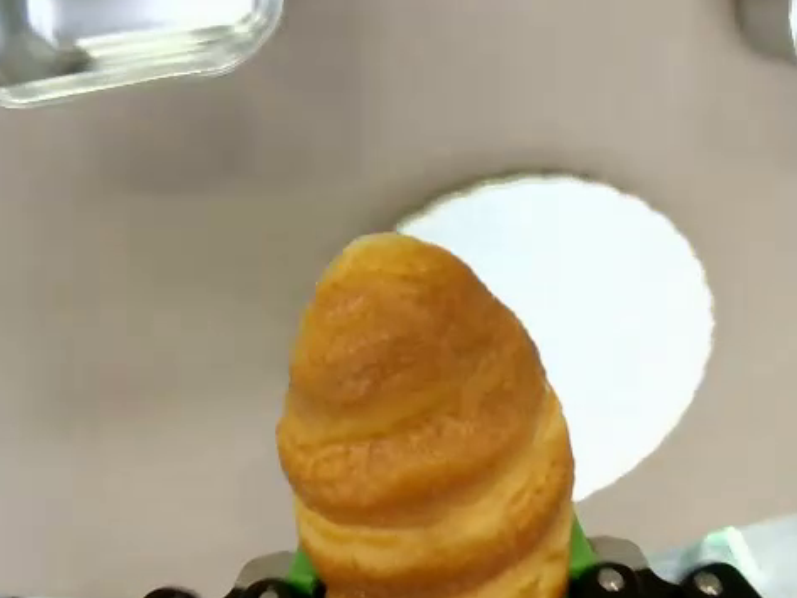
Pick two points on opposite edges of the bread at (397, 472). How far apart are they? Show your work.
True span ≈ 4.9 cm
Opposite edges: (297, 497), (566, 432)
Apparent span = √((566 - 297)² + (497 - 432)²) = 277 px
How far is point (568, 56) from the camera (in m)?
0.248
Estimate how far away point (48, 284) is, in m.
0.275
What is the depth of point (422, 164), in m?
0.270
